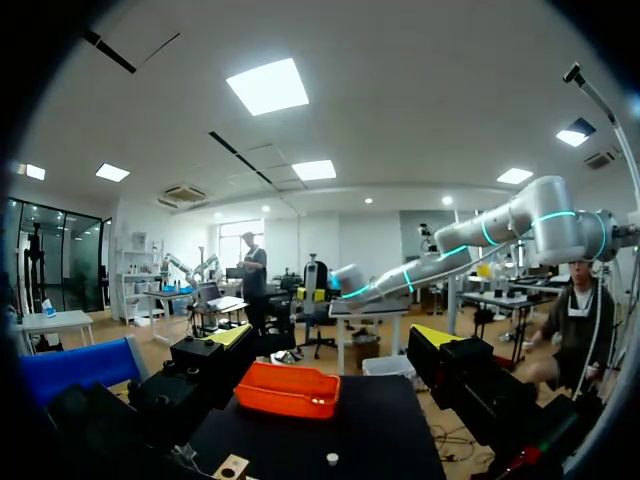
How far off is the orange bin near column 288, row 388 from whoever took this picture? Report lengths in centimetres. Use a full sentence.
The orange bin near column 288, row 388 is at a depth of 55.3cm.
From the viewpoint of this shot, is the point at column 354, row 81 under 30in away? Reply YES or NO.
NO.
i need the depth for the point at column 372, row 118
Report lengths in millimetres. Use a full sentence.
The depth of the point at column 372, row 118 is 1914mm.
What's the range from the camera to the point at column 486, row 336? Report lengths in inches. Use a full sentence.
The estimated depth of the point at column 486, row 336 from the camera is 93.1in.
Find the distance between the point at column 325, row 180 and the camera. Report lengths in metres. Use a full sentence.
From the lens, the point at column 325, row 180 is about 3.602m away.
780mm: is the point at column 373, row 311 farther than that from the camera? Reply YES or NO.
YES.
